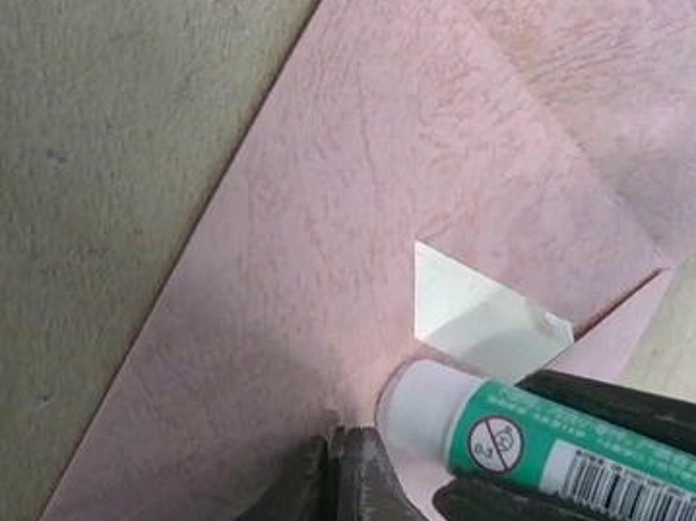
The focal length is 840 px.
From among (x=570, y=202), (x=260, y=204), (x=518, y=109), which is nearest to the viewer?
(x=260, y=204)

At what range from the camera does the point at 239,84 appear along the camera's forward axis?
0.109 m

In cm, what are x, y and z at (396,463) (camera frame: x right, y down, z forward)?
(1.0, 4.1, 16.4)

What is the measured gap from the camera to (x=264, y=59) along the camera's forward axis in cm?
11.1

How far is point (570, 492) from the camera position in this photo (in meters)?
0.132

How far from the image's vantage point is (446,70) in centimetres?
13.4

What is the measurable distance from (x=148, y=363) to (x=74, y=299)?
16 mm

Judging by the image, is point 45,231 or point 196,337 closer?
point 45,231

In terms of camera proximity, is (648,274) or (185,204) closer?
(185,204)

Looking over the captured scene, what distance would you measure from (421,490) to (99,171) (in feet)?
0.334

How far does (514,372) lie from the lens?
0.183m

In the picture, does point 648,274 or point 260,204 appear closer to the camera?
point 260,204

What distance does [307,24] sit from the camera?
0.372ft

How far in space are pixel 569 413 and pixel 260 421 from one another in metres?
0.052

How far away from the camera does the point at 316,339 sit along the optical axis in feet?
0.447

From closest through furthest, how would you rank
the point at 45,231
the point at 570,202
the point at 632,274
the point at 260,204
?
the point at 45,231 < the point at 260,204 < the point at 570,202 < the point at 632,274

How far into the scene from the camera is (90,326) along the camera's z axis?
106 mm

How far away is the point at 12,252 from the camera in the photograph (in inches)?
3.77

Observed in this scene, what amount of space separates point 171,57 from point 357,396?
0.236 feet

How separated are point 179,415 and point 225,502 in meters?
0.023

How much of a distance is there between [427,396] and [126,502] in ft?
0.184

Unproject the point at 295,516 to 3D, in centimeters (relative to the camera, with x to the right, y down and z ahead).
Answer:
(-0.6, 3.1, 9.8)

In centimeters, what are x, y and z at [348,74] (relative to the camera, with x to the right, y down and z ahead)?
(0.0, -2.6, 12.0)
